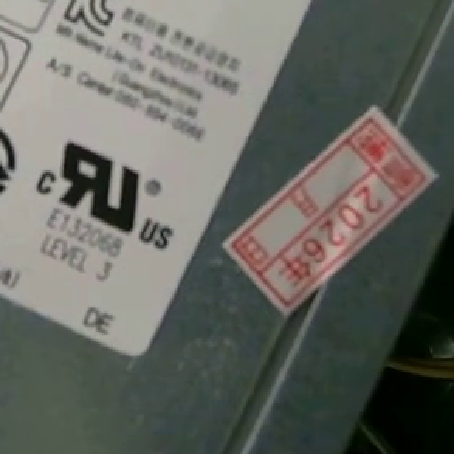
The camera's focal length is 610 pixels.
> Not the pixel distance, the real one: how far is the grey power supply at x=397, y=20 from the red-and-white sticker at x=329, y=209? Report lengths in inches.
Around 0.6 in
